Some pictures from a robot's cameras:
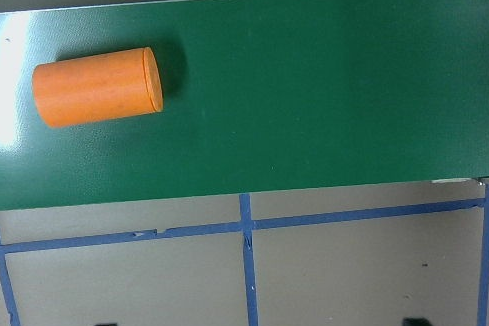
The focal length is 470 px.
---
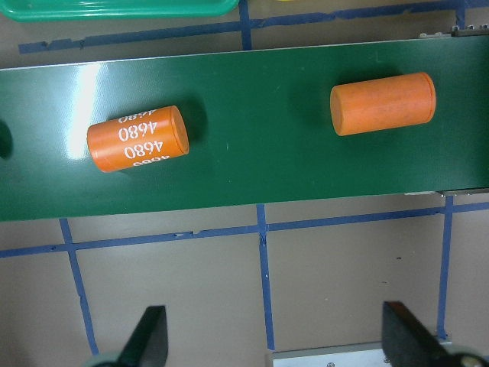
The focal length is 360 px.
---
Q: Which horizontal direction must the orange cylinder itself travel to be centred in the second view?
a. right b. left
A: b
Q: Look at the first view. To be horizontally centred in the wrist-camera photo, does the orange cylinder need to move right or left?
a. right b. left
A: a
